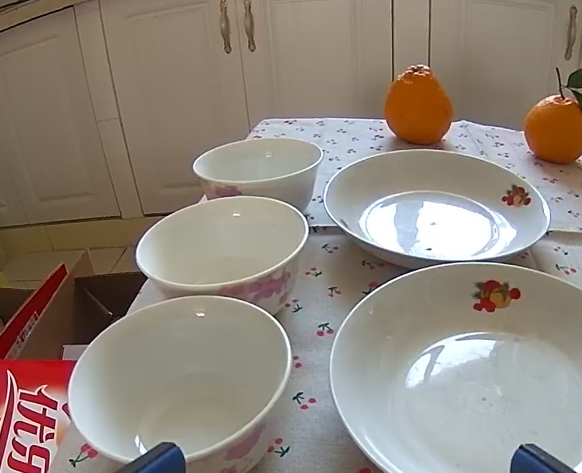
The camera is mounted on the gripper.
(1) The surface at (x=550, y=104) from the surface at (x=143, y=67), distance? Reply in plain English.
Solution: Between the surface at (x=550, y=104) and the surface at (x=143, y=67), the distance is 107.7cm.
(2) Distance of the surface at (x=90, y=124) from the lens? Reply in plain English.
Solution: Measured from the camera, the surface at (x=90, y=124) is 138.1cm away.
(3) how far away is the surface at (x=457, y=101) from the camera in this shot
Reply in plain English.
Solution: Looking through the camera, the surface at (x=457, y=101) is about 118.4cm away.
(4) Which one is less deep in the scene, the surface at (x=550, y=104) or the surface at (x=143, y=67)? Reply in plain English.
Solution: Of the surface at (x=550, y=104) and the surface at (x=143, y=67), nearest the camera position is the surface at (x=550, y=104).
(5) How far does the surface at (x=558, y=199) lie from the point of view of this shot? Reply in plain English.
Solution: The depth of the surface at (x=558, y=199) is 45.3cm.
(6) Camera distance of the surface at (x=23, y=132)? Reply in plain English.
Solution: The surface at (x=23, y=132) has a depth from the camera of 142.6cm.
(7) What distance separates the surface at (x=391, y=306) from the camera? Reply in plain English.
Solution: In camera coordinates, the surface at (x=391, y=306) has a depth of 28.8cm.
